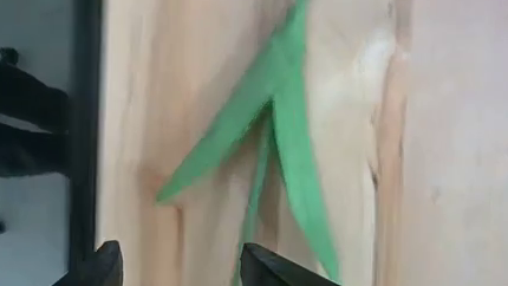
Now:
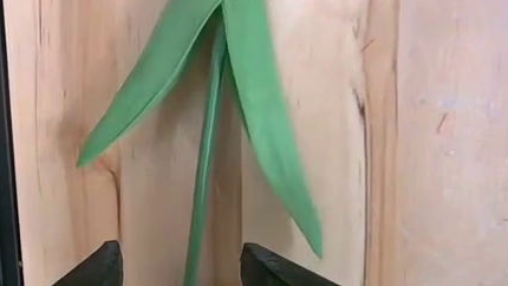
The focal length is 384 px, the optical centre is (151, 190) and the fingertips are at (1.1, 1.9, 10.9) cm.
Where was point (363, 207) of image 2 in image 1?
[372, 249]
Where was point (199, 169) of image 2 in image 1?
[247, 212]
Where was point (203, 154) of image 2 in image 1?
[251, 203]
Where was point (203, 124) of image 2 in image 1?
[253, 179]
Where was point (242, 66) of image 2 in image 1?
[284, 141]
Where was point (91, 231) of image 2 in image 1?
[157, 255]
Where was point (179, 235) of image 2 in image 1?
[227, 262]
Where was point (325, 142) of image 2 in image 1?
[345, 197]
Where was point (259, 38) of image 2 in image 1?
[298, 121]
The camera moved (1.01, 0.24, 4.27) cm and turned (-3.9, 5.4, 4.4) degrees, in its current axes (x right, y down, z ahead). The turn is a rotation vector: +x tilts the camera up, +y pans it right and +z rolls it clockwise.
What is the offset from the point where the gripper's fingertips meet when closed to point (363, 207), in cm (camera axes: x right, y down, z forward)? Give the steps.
Match in image 1: (372, 249)
Lens distortion: small
Corrected for the turn = (372, 249) rotated by (3.9, -5.4, -4.4) degrees = (328, 206)
Shift in x = 328 - 363 = -35 px
Pixels from centre = 328 - 151 = 177 px
Depth = (focal length × move right - pixels from centre × move ahead) / shift = (384 × 1.01 - 177 × 4.27) / (-35) = (387.84 - 755.79) / (-35) = -367.95 / (-35) = 10.5 cm
Right of the camera = (x - centre x) × depth / focal length = (363 - 151) × 10.5 / 384 = 5.8 cm
Down from the camera = (y - centre y) × depth / focal length = (207 - 190) × 10.5 / 384 = 0.5 cm
From the fingertips = (right, down, depth) - fingertips = (5.8, 0.5, 10.5) - (1.1, 1.9, 10.9) = (4.7, -1.4, -0.4) cm
Would closing now pinch that exact spot? maybe
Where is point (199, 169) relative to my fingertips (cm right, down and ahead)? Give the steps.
Match in image 1: (247, 212)
Lens distortion: small
Corrected for the turn = (247, 212) rotated by (3.9, -5.4, -4.4) degrees = (210, 180)
Shift in x = 210 - 199 = 11 px
Pixels from centre = 210 - 151 = 59 px
Depth = (focal length × move right - pixels from centre × move ahead) / shift = (384 × 1.01 - 59 × 4.27) / 11 = (387.84 - 251.93) / 11 = 135.91 / 11 = 12.4 cm
Right of the camera = (x - centre x) × depth / focal length = (199 - 151) × 12.4 / 384 = 1.6 cm
Down from the camera = (y - centre y) × depth / focal length = (169 - 190) × 12.4 / 384 = -0.7 cm
From the fingertips = (right, down, depth) - fingertips = (1.6, -0.7, 12.4) - (1.1, 1.9, 10.9) = (0.5, -2.6, 1.5) cm
Would closing now pinch that exact spot? no
